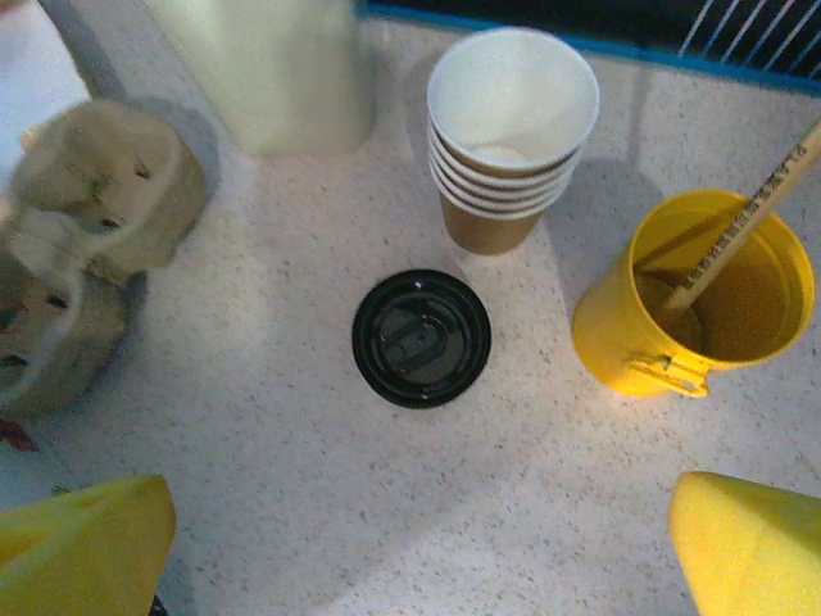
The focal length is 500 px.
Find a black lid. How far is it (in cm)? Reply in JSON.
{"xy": [420, 326], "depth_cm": 34.0}
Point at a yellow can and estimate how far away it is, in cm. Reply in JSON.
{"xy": [753, 311], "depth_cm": 29.0}
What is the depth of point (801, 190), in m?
0.391
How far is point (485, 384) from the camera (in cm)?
35.3
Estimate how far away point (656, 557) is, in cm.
31.4
